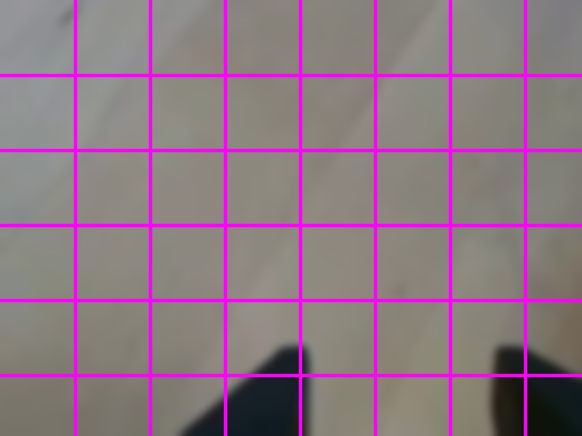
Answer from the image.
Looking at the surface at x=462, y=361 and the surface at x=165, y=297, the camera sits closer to the surface at x=165, y=297.
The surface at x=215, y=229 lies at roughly 167 millimeters from the camera.
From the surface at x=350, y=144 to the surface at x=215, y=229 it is 46 millimeters.
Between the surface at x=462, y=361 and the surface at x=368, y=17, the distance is 98 millimeters.
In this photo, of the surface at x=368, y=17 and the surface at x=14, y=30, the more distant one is the surface at x=368, y=17.
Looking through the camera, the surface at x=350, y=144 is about 191 millimeters away.
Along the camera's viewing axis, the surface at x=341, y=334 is 182 millimeters out.
